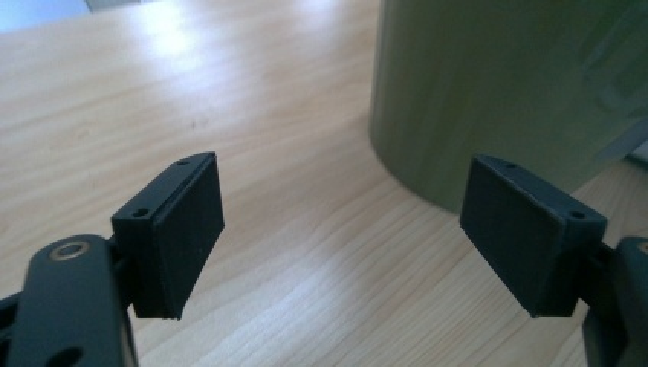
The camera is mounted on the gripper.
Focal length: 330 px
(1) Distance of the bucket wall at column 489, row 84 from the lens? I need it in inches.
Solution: roughly 6.0 in
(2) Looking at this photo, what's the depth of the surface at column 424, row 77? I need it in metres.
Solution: roughly 0.175 m
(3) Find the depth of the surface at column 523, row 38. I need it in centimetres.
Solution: roughly 13.3 cm
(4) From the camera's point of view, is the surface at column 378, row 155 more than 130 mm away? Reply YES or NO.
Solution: YES
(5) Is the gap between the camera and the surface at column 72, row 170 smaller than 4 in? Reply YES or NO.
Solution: NO
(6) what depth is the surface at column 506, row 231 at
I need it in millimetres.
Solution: roughly 87 mm
